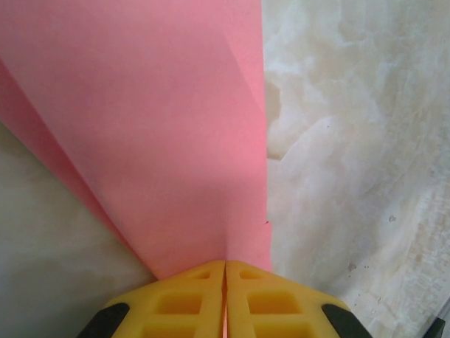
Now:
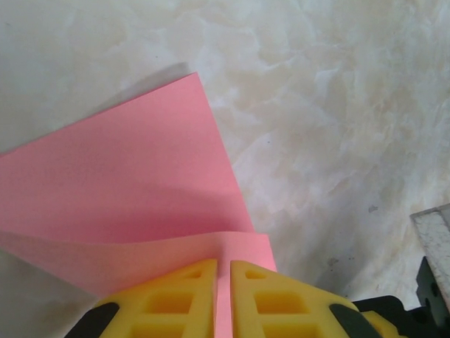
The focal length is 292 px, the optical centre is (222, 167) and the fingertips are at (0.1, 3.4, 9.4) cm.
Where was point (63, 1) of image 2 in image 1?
out of view
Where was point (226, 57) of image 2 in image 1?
[311, 20]
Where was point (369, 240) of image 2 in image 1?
[383, 250]
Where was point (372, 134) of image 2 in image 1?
[408, 141]
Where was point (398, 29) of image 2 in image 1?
[448, 37]
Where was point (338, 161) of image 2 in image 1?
[377, 162]
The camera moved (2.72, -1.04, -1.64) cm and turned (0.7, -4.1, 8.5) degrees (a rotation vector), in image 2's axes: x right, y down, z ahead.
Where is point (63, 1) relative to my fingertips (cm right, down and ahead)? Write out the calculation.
In image 1: out of view, so can't triangulate
Estimated depth ≈ 7.6 cm
Right of the camera = (x - centre x) × depth / focal length = (63 - 222) × 7.6 / 292 = -4.1 cm
Down from the camera = (y - centre y) × depth / focal length = (1 - 167) × 7.6 / 292 = -4.3 cm
From the fingertips = (right, down, depth) - fingertips = (-4.1, -4.3, 7.6) - (0.1, 3.4, 9.4) = (-4.2, -7.7, -1.8) cm
Is that point where the fingertips would close? no
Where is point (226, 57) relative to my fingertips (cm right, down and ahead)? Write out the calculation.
In image 1: (311, 20)
Lens distortion: small
Corrected for the turn = (311, 20) rotated by (-0.7, 4.1, -8.5) degrees = (311, 8)
Disparity in x = 311 - 226 = 85 px
Pixels from centre = 311 - 222 = 89 px
Depth = (focal length × move right - pixels from centre × move ahead) / disparity = (292 × 2.72 - 89 × (-1.64)) / 85 = (794.24 - (-145.96)) / 85 = 940.2 / 85 = 11.1 cm
Right of the camera = (x - centre x) × depth / focal length = (226 - 222) × 11.1 / 292 = 0.2 cm
Down from the camera = (y - centre y) × depth / focal length = (57 - 167) × 11.1 / 292 = -4.2 cm
From the fingertips = (right, down, depth) - fingertips = (0.2, -4.2, 11.1) - (0.1, 3.4, 9.4) = (0.1, -7.6, 1.7) cm
Is that point where the fingertips would close? no
